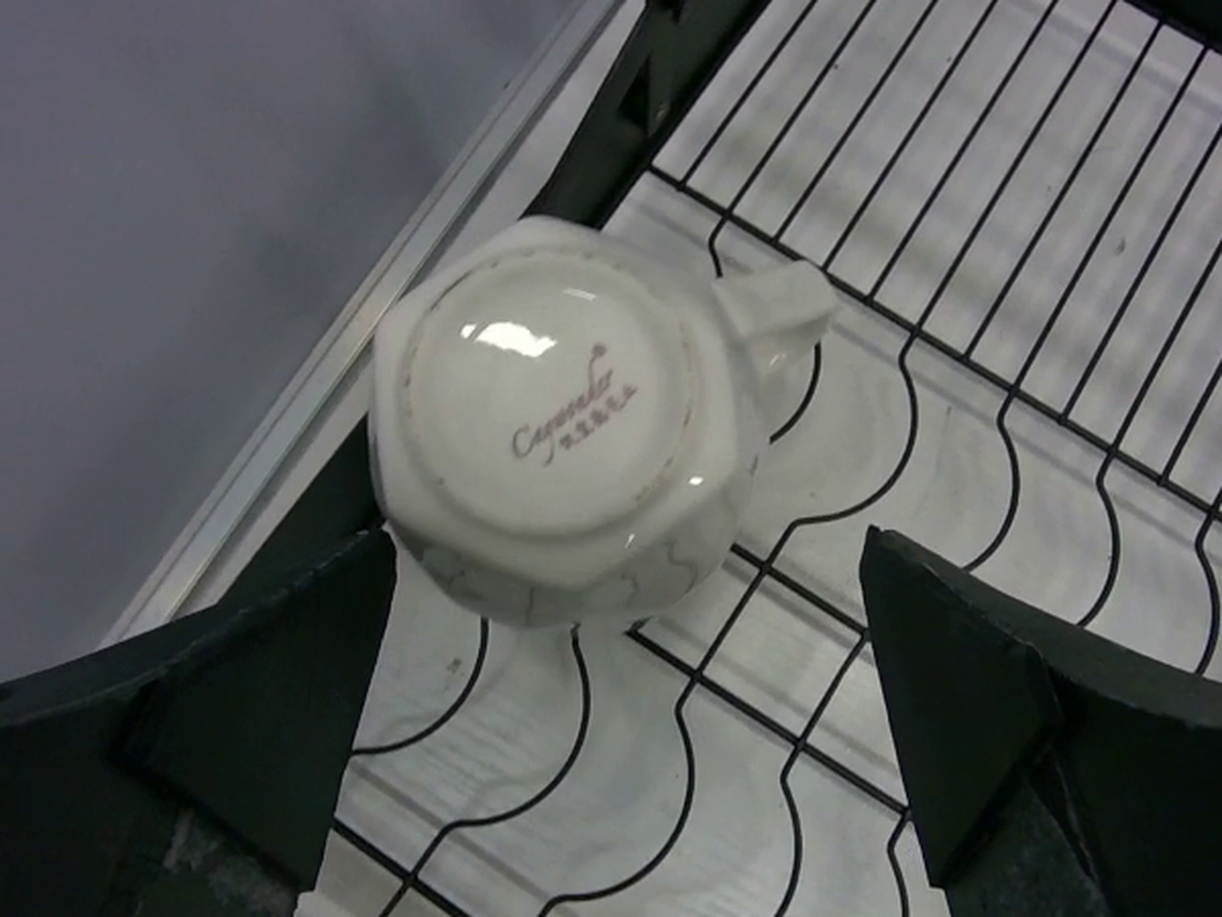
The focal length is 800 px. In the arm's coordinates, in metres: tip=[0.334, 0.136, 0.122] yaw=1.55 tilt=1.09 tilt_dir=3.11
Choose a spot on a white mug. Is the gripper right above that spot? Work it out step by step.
White mug: pixel (561, 443)
Spot straight below the gripper: (620, 589)
Offset right in the image: about -0.008 m
Offset up in the image: about 0.020 m
Image right, in the arm's axes = (cos(yaw), sin(yaw)) = (cos(1.55), sin(1.55)) = (0.021, 1.000)
Image up, in the arm's axes = (-sin(yaw), cos(yaw)) = (-1.000, 0.021)
Move = offset right * image right + offset up * image up = -0.008 * (0.021, 1.000) + 0.020 * (-1.000, 0.021) = (-0.020, -0.008) m
Target = tip + move = (0.334, 0.136) + (-0.020, -0.008) = (0.314, 0.128) m
Length of the move = sqrt((-0.020)^2 + (-0.008)^2) = 0.022 m
Lined up (within 0.02 m)? 0.022 >= 0.02, so no
